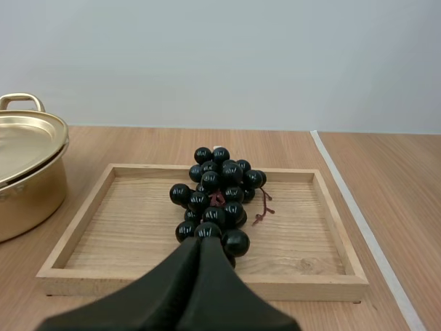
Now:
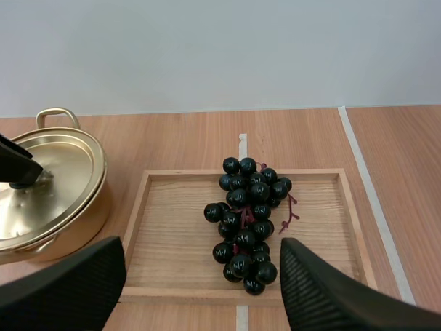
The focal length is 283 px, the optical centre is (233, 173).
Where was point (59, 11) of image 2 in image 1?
[48, 11]
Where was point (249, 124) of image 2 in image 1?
[224, 140]
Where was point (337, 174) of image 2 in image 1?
[312, 175]
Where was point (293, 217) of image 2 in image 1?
[267, 211]
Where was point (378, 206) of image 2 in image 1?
[355, 207]
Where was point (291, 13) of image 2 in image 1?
[266, 33]
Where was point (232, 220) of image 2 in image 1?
[201, 199]
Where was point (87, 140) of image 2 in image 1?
[51, 121]
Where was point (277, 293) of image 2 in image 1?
[248, 277]
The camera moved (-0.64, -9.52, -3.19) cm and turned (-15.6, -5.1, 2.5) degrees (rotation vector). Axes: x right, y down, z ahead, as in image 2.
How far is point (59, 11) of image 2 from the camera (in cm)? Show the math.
In image 1: (48, 11)
Lens distortion: small
With the camera's turn undone = (48, 11) rotated by (15.6, 5.1, -2.5) degrees = (37, -88)
Disparity in y = -88 − 11 = -99 px
Pixels from centre = -88 − 173 = -261 px
Depth = (focal length × move down − pixels from centre × move ahead) ÷ disparity = (283 × (-9.52) − (-261) × (-3.19)) ÷ (-99) = (-2694.16 − 832.59) ÷ (-99) = -3526.75 ÷ (-99) = 35.6 cm
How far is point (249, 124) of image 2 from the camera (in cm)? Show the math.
In image 1: (224, 140)
Lens distortion: small
With the camera's turn undone = (224, 140) rotated by (15.6, 5.1, -2.5) degrees = (246, 57)
Disparity in y = 57 − 124 = -67 px
Pixels from centre = 57 − 173 = -116 px
Depth = (focal length × move down − pixels from centre × move ahead) ÷ disparity = (283 × (-9.52) − (-116) × (-3.19)) ÷ (-67) = (-2694.16 − 370.04) ÷ (-67) = -3064.2 ÷ (-67) = 45.7 cm
